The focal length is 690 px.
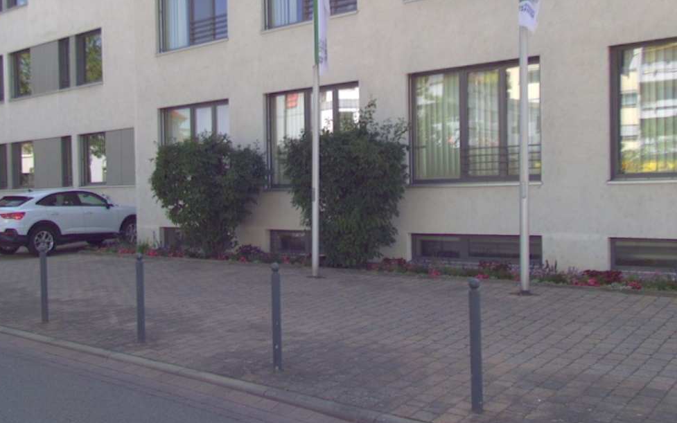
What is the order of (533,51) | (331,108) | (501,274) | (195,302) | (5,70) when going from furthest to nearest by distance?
1. (5,70)
2. (331,108)
3. (533,51)
4. (501,274)
5. (195,302)

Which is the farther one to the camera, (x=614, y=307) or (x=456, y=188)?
(x=456, y=188)

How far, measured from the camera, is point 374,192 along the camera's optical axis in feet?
36.8

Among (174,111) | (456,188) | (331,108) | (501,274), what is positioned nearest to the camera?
(501,274)

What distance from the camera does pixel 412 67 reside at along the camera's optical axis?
40.7 feet

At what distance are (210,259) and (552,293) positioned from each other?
22.5 feet

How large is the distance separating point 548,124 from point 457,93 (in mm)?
1889

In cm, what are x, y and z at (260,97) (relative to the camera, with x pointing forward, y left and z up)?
(1438, 164, 233)

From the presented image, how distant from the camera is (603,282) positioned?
31.9 ft

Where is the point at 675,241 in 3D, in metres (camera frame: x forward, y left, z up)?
(10.40, -4.77, -0.41)

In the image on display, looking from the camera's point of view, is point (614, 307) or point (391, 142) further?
point (391, 142)

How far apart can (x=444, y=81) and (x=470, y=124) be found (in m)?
0.97

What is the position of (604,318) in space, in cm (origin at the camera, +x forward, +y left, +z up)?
(774, -282, -111)

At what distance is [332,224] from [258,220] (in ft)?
10.9

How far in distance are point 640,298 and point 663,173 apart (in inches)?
100

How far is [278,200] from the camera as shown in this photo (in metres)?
14.2

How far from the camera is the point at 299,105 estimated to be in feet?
47.6

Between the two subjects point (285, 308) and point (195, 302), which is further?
point (195, 302)

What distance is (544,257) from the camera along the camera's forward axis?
11.2 meters

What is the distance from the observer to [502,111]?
11.8m

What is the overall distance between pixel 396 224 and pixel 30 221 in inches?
336

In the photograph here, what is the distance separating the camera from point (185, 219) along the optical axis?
43.9ft

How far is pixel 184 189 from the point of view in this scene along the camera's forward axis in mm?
13265
